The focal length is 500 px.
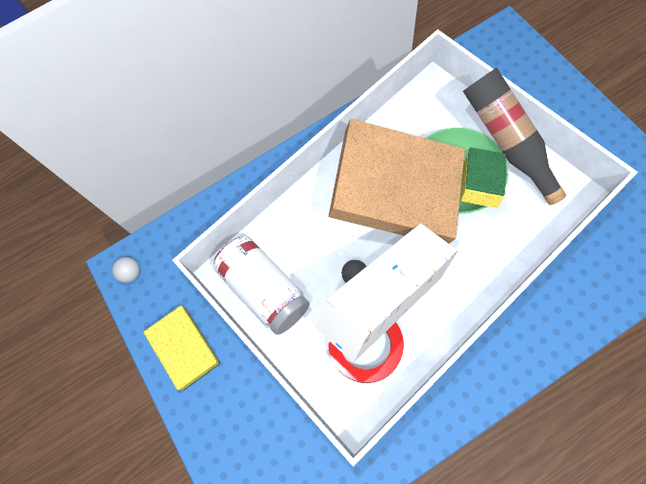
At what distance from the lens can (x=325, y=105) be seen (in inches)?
55.87

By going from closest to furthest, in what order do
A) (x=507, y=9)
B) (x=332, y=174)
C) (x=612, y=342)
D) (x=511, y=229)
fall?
(x=511, y=229) → (x=332, y=174) → (x=507, y=9) → (x=612, y=342)

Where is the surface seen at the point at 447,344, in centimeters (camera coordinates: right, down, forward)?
(19.0, 15.7, 77.3)

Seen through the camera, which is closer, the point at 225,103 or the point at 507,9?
the point at 507,9

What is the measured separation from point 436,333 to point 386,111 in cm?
40.8

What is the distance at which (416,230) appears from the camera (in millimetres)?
727

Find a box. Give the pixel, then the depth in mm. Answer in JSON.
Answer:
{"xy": [397, 181], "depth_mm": 755}

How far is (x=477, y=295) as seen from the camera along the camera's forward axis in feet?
2.61

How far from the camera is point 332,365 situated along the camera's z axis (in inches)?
30.55

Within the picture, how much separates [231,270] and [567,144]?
0.58m

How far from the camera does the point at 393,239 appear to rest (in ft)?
2.74

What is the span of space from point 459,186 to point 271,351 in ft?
1.27

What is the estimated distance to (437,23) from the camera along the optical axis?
6.653 feet

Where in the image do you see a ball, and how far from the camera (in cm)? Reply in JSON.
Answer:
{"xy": [125, 270], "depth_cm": 81.5}

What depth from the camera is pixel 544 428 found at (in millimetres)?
1506

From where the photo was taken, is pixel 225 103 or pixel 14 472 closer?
pixel 225 103

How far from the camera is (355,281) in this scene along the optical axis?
64.3 cm

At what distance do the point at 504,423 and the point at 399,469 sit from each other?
93.3cm

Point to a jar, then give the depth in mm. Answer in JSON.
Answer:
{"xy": [260, 284], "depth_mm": 747}

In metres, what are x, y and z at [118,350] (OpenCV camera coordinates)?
(-0.690, 0.368, 1.686)
